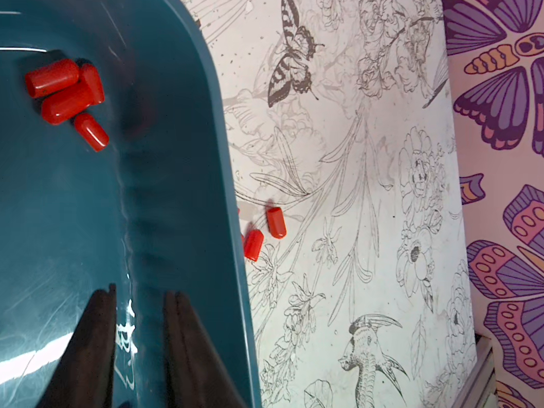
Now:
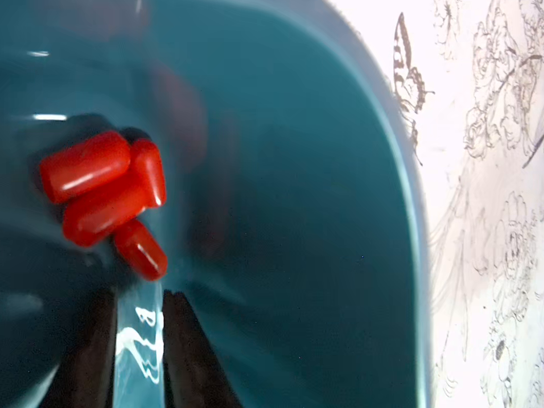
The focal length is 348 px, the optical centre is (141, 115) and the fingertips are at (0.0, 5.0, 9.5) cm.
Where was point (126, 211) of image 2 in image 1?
[77, 105]
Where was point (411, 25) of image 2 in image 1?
out of view
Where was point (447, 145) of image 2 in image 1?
[341, 85]
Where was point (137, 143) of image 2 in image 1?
[83, 65]
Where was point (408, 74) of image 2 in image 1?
[297, 31]
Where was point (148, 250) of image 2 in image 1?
[95, 130]
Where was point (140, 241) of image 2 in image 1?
[89, 124]
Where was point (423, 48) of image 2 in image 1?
[310, 11]
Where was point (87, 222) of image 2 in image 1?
[54, 109]
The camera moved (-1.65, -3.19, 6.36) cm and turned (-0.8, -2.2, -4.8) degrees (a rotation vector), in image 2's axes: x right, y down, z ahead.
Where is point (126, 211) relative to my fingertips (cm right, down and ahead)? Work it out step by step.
Same point in image 1: (77, 105)
Lens distortion: small
Without the rotation = (77, 105) rotated by (0.8, 2.2, 4.8) degrees = (92, 95)
Disparity in y = 95 - 211 = -116 px
Pixels from centre = 95 - 115 = -20 px
Depth = (focal length * move down - pixels from centre * move ahead) / disparity = (348 * (-3.19) - (-20) * 6.36) / (-116) = (-1110.12 - (-127.2)) / (-116) = -982.92 / (-116) = 8.5 cm
Right of the camera = (x - centre x) * depth / focal length = (126 - 141) * 8.5 / 348 = -0.4 cm
Down from the camera = (y - centre y) * depth / focal length = (211 - 115) * 8.5 / 348 = 2.3 cm
From the fingertips = (right, down, depth) - fingertips = (-0.4, 2.3, 8.5) - (0.0, 5.0, 9.5) = (-0.4, -2.7, -1.0) cm
Would closing now pinch that exact spot? no
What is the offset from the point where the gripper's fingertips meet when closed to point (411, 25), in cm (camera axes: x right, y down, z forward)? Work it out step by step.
Same point in image 1: out of view, so can't triangulate
Depth by eye ~ 19.3 cm
Right of the camera ~ 15.1 cm
Down from the camera ~ -4.7 cm
From the fingertips = (right, down, depth) - fingertips = (15.1, -4.7, 19.3) - (0.0, 5.0, 9.5) = (15.1, -9.7, 9.8) cm
Would closing now pinch that exact spot? no
